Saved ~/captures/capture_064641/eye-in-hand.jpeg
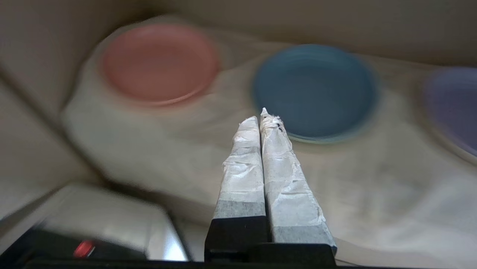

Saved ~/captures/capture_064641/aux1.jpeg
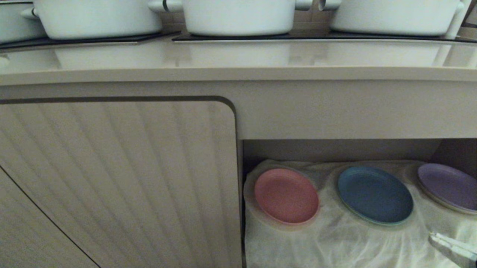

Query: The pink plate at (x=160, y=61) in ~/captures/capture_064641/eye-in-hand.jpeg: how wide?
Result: Roughly 7.6 in
